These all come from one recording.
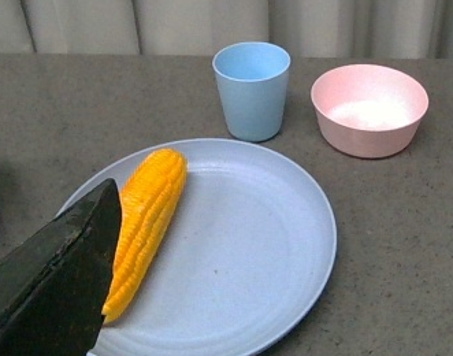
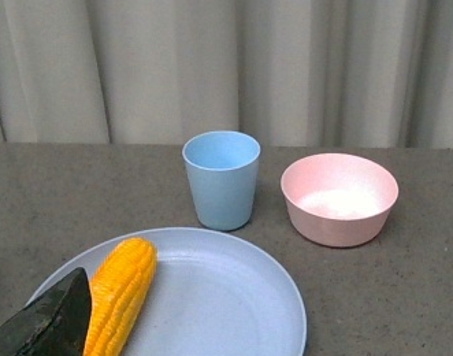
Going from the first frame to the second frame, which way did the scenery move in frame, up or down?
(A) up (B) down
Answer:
B
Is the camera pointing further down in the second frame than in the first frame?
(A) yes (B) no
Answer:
B
